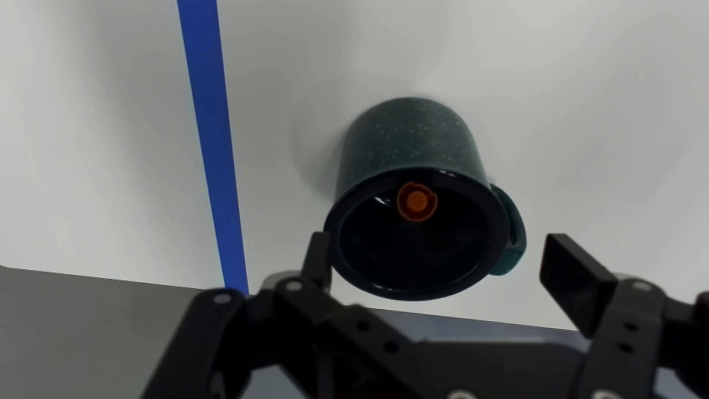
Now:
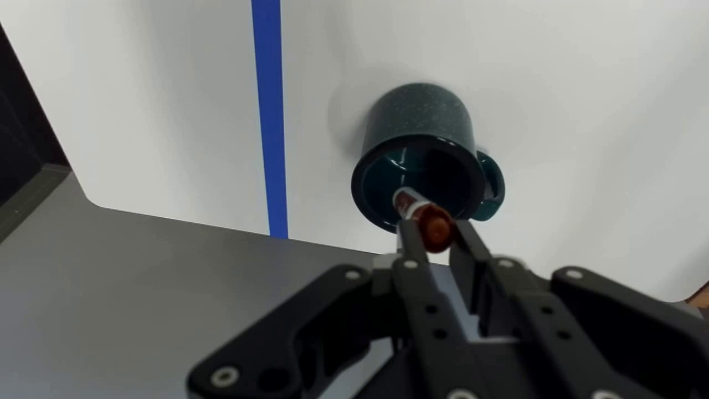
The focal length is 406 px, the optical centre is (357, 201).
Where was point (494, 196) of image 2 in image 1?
[513, 243]
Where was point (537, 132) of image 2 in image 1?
[558, 155]
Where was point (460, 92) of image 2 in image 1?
[460, 106]
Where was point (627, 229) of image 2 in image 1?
[662, 266]
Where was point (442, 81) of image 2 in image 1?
[437, 93]
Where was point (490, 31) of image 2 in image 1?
[500, 25]
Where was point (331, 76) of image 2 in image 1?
[291, 92]
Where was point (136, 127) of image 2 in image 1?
[38, 166]
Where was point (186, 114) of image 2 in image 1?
[103, 146]
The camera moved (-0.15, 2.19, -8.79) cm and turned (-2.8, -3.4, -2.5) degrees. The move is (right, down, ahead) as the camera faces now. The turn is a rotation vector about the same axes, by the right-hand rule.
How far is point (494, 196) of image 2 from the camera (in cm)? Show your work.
Same point in image 1: (513, 243)
Lens distortion: small
Corrected for the turn = (513, 243) rotated by (2.8, 3.4, 2.5) degrees = (539, 231)
Parallax in x = 539 − 494 = 45 px
Pixels from centre = 539 − 357 = 182 px
Depth = (focal length × move right − pixels from centre × move ahead) / parallax = (406 × (-0.15) − 182 × (-8.79)) / 45 = (-60.9 − (-1599.78)) / 45 = 1538.88 / 45 = 34.2 cm
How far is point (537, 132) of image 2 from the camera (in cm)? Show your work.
Same point in image 1: (558, 155)
Lens distortion: small
Corrected for the turn = (558, 155) rotated by (2.8, 3.4, 2.5) degrees = (593, 143)
Parallax in x = 593 − 537 = 56 px
Pixels from centre = 593 − 357 = 236 px
Depth = (focal length × move right − pixels from centre × move ahead) / parallax = (406 × (-0.15) − 236 × (-8.79)) / 56 = (-60.9 − (-2074.44)) / 56 = 2013.54 / 56 = 36.0 cm
